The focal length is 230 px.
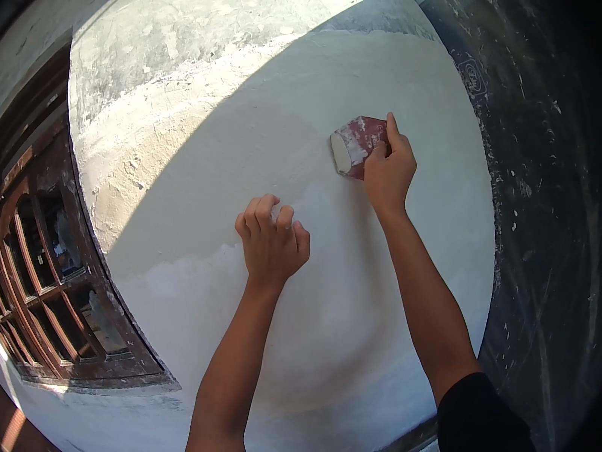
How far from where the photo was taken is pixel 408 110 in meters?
0.385

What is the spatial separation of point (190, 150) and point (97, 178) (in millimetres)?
186

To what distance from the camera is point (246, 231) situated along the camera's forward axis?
1.047ft

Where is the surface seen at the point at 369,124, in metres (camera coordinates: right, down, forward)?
(0.106, -0.154, 0.319)

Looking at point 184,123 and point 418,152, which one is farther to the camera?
point 418,152

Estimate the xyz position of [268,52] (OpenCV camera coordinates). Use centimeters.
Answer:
(-4.9, -30.2, 31.7)

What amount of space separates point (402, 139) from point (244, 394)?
1.304 ft

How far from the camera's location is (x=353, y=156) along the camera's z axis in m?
0.346

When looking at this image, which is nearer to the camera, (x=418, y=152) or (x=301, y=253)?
(x=301, y=253)

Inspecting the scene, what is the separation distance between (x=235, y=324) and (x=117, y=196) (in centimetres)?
28.7

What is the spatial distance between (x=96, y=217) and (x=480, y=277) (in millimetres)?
911

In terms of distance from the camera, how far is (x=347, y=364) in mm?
428

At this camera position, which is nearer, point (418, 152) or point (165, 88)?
point (165, 88)

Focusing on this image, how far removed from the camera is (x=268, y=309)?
0.308 metres

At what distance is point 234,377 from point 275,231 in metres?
0.199

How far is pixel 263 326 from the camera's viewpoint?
0.292 m

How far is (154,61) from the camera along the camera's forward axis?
27.0 cm

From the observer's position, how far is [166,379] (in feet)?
1.268

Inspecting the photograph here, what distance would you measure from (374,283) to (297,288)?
149 millimetres

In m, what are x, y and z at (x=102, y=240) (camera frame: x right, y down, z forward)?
(-0.350, 0.023, 0.297)

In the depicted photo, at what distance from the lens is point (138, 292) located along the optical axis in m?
0.323
